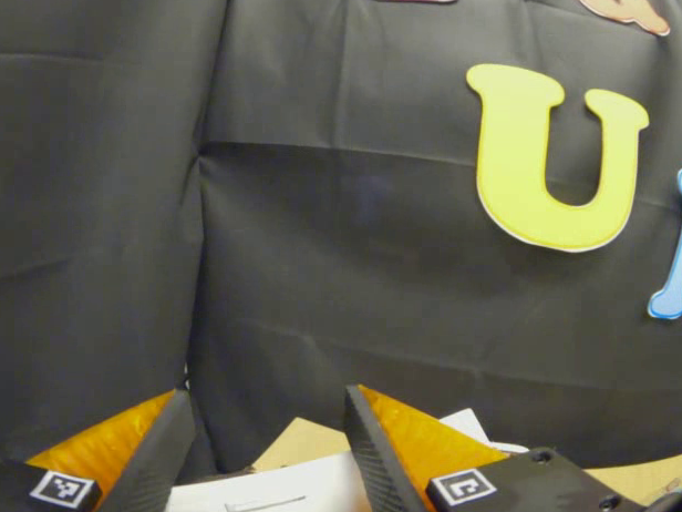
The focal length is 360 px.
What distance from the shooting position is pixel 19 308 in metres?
0.380

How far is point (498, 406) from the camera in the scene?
60.6 centimetres

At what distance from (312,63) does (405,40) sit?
0.609 feet

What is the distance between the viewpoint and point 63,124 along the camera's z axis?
1.268 feet

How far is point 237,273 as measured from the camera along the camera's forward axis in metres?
0.680

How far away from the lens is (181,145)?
0.592m

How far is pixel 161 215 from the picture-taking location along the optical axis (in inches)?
23.33

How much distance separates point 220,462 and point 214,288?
2.174 feet

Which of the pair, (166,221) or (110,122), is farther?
(166,221)

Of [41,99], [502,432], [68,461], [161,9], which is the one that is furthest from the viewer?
[502,432]

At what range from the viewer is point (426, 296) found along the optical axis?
608mm

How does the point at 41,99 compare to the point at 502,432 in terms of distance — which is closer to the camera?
the point at 41,99

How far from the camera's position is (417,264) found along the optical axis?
0.600 meters

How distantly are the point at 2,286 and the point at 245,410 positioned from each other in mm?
639

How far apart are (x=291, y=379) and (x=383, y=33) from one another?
80.9 cm

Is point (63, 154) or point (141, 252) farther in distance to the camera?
point (141, 252)

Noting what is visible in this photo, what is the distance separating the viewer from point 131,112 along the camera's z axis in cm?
48.4

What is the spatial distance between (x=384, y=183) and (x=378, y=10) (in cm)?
39.2

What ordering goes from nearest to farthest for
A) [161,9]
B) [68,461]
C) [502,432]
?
[68,461]
[161,9]
[502,432]

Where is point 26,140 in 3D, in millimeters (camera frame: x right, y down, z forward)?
(-454, -198, 339)

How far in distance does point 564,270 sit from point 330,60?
1.945 ft

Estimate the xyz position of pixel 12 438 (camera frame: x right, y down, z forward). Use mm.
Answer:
(-583, 417, 357)

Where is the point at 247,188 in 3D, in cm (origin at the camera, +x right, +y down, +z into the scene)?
(-17.7, -14.7, 64.7)
